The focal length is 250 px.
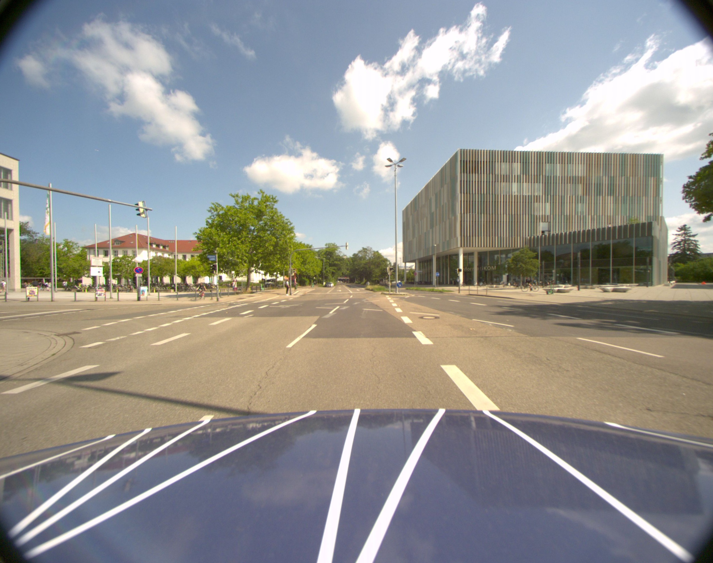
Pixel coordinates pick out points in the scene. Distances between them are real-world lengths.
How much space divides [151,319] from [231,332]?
6341mm

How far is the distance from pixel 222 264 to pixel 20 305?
14.4 metres

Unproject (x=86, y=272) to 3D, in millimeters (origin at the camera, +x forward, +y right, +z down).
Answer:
(39350, -42678, -1869)

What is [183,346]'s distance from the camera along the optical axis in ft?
22.6

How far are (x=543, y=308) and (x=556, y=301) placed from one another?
644cm

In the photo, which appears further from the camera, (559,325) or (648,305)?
(648,305)

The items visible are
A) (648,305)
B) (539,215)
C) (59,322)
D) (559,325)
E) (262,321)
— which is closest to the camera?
(559,325)

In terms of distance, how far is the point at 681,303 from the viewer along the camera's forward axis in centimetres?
1466

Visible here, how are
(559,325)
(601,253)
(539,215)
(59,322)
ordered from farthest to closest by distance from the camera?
(539,215) → (601,253) → (59,322) → (559,325)

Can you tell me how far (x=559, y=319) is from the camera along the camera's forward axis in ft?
32.5

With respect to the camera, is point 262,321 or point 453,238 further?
point 453,238

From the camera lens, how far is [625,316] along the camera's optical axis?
1112cm

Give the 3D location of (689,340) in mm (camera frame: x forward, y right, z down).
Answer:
(6437, 8524, 1447)

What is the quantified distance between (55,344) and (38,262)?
9204cm

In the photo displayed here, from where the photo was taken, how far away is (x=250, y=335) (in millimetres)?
7907

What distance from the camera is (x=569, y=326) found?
845cm

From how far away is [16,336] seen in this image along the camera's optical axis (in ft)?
28.2

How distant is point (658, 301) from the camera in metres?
15.9

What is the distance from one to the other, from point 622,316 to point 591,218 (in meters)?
57.5

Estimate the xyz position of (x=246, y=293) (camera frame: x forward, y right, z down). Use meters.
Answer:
(30.16, -13.48, 1.14)

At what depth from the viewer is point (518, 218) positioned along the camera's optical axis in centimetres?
5146

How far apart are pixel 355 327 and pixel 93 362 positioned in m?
6.67
